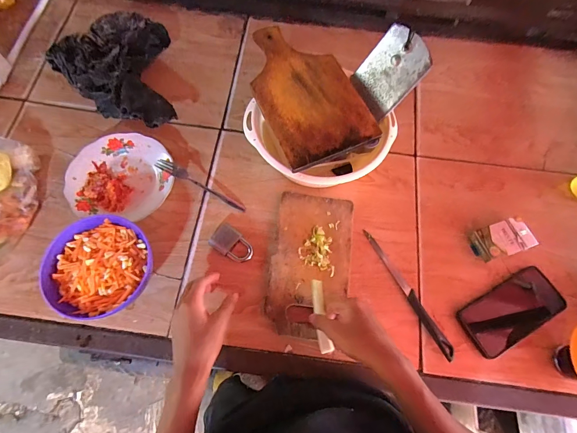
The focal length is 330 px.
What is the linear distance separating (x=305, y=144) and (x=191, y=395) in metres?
0.378

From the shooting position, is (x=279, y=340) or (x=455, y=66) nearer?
(x=279, y=340)

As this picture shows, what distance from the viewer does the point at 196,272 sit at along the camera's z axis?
1.828 ft

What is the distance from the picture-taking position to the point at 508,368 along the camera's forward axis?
512 millimetres

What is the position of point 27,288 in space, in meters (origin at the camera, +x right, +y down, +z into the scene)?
(-0.431, 0.118, 0.538)

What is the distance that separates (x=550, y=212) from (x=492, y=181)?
11.9 cm

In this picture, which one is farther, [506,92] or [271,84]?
[506,92]

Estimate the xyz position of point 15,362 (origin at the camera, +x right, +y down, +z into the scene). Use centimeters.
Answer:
(-105.7, 56.4, 126.1)

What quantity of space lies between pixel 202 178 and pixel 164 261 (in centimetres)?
17.0

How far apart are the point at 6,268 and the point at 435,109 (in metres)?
0.872

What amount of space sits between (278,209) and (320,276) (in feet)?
0.463

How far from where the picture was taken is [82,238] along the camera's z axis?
50.9cm

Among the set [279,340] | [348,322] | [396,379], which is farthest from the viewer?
[279,340]

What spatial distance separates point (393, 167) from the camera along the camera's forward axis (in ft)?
2.145

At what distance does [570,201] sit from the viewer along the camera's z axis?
64.3cm

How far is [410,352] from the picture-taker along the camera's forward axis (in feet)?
1.696

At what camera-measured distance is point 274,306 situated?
0.521 metres

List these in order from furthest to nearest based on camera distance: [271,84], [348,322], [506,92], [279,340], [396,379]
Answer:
1. [506,92]
2. [271,84]
3. [279,340]
4. [348,322]
5. [396,379]

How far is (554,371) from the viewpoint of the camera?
1.662 ft

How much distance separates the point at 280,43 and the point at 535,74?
59.9cm

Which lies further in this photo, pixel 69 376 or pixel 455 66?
pixel 69 376

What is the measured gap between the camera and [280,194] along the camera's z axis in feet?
1.993

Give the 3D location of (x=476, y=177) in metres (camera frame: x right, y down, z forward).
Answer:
(0.373, -0.078, 0.644)
